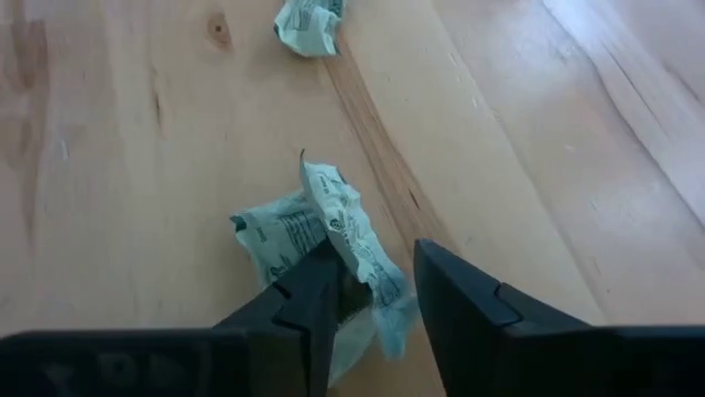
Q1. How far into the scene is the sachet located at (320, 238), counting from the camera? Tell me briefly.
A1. Depth: 101 mm.

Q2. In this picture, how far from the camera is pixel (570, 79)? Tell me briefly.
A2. Looks like 151 mm.

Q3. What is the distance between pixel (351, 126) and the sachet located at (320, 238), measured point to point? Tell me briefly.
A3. Estimated: 49 mm.

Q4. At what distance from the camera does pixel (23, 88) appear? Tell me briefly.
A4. Around 124 mm.

